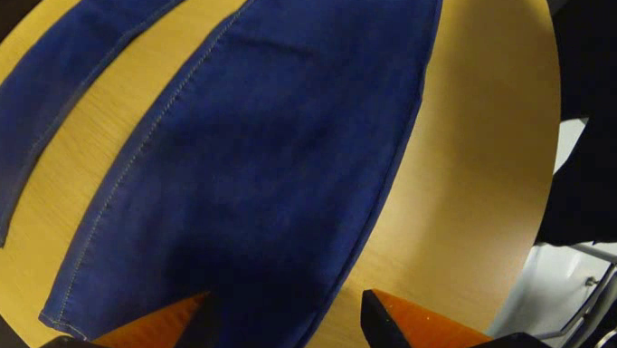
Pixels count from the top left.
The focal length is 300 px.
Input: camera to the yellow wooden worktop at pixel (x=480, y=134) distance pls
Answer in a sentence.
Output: The yellow wooden worktop at pixel (x=480, y=134) appears at a camera distance of 189 millimeters.
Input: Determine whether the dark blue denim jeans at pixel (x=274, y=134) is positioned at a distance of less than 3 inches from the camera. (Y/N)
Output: N.
